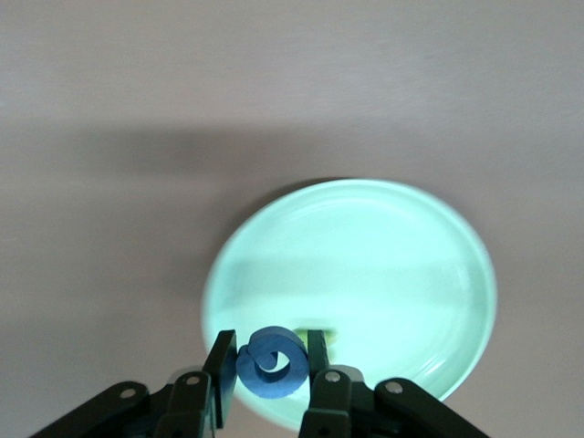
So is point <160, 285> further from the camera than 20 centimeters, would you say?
Yes

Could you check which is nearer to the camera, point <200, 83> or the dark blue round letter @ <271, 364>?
The dark blue round letter @ <271, 364>

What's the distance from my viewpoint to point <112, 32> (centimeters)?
21.2 centimeters

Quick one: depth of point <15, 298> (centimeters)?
26.2 centimeters

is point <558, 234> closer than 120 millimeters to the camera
No

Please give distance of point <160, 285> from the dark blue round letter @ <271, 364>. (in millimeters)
141 millimeters

